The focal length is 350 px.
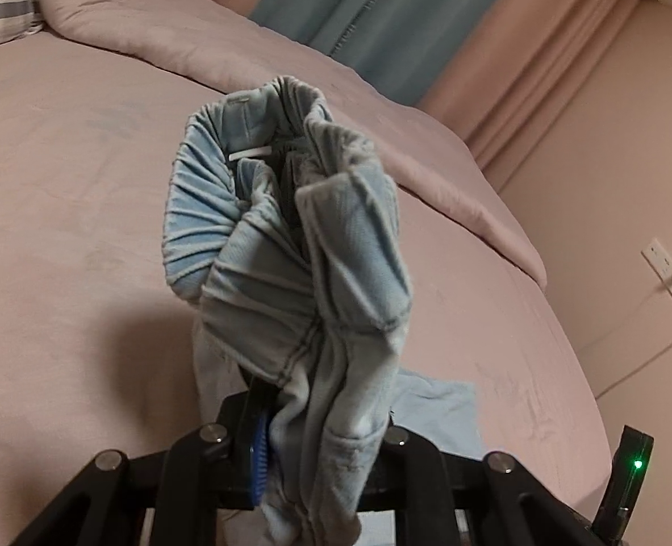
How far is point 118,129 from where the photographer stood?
14.85 inches

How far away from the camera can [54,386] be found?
162 millimetres

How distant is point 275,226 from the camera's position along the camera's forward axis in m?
0.093

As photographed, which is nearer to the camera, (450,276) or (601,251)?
(450,276)

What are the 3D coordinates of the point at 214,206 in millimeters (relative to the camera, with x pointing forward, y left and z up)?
(103, 38, 21)

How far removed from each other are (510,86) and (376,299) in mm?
1849

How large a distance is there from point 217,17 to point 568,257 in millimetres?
1580

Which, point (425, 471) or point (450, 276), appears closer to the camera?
point (425, 471)

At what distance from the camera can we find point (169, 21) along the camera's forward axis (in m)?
0.621

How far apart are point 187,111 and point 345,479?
0.606 m

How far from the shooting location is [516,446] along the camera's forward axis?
0.413 m

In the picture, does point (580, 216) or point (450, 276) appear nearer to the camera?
point (450, 276)

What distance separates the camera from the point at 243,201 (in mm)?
108

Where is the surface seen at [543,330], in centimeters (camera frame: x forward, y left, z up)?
(80.5, -56.4, -15.2)

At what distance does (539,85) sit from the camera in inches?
53.21

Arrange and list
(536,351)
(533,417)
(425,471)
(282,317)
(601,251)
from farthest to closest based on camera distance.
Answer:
(601,251)
(536,351)
(533,417)
(282,317)
(425,471)

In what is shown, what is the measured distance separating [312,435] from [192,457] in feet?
0.098

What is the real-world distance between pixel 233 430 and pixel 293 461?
0.018m

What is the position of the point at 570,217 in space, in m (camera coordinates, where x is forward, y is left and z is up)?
(1.202, -0.992, 0.237)

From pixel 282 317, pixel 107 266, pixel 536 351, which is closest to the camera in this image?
pixel 282 317

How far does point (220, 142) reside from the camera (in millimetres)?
110

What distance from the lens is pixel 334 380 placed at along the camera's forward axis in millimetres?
79
